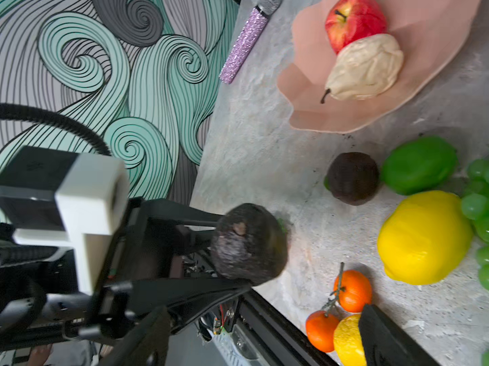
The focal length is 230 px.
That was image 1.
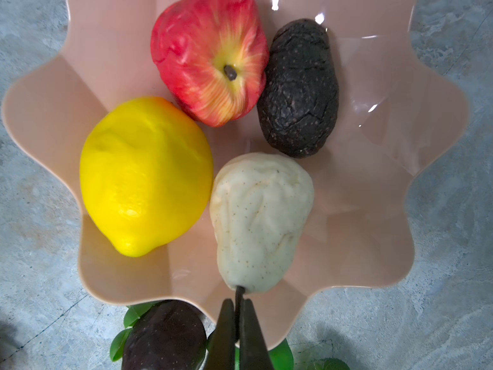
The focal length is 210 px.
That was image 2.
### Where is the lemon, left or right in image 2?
left

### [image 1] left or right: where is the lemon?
right

